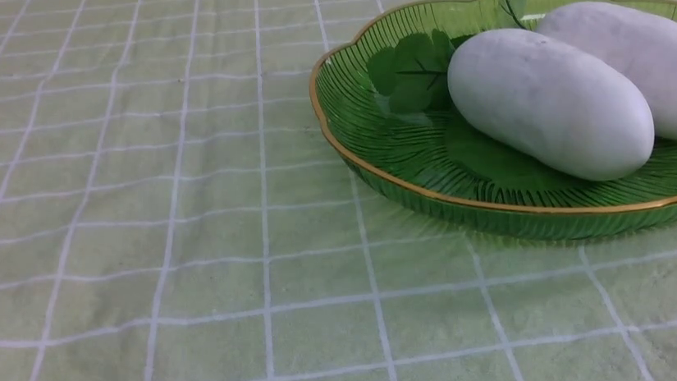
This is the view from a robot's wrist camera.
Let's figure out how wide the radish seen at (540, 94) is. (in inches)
2.1 inches.
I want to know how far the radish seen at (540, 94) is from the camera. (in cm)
36.1 centimetres.
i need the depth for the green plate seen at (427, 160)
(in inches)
15.9 inches.
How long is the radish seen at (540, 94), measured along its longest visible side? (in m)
0.117 metres.
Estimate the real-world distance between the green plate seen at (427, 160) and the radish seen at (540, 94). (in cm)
7.1 centimetres.
